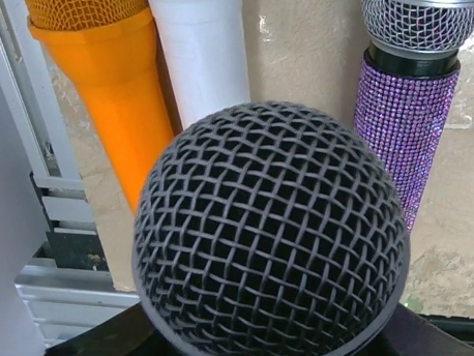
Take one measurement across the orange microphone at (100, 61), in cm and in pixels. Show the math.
Real size ~ 3.8 cm
Edge pixels: (69, 77), (154, 35)
Apparent size = sqrt((154 - 69)**2 + (77 - 35)**2) = 95 px
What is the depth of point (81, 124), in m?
0.242
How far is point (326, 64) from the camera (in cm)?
21.4
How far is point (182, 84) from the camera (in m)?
0.185
